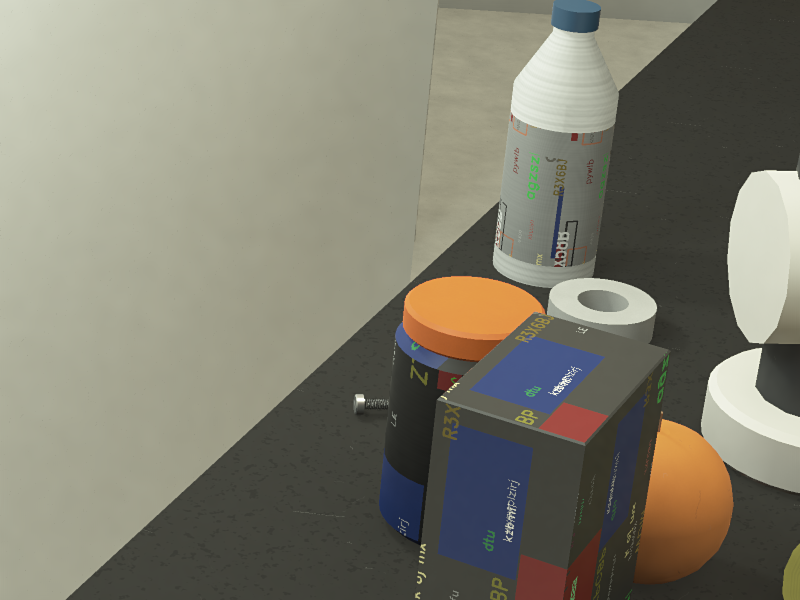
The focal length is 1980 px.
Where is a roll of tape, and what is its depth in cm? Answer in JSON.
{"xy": [605, 307], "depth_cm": 123.9}
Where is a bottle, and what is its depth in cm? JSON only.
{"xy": [557, 154], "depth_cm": 123.8}
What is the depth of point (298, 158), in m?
1.95
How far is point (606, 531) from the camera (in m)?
0.81
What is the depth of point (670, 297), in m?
1.28
